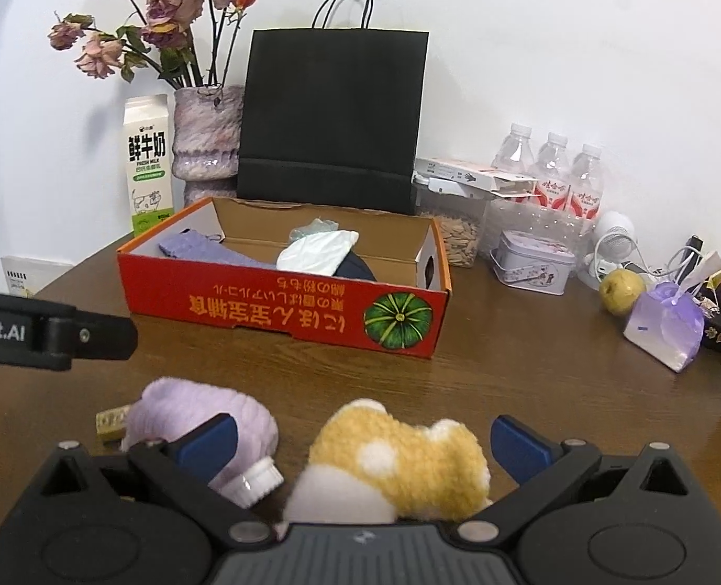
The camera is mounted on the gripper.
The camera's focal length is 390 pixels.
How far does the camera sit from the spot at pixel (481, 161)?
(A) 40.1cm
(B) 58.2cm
B
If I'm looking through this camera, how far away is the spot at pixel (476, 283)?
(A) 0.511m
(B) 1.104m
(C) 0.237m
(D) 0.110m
A
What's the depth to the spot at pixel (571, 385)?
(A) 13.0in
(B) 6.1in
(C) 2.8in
A
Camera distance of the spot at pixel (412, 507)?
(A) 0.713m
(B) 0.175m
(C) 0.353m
B
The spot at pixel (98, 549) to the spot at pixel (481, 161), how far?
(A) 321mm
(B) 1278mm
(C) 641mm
C
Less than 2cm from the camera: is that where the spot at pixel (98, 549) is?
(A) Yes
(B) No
B
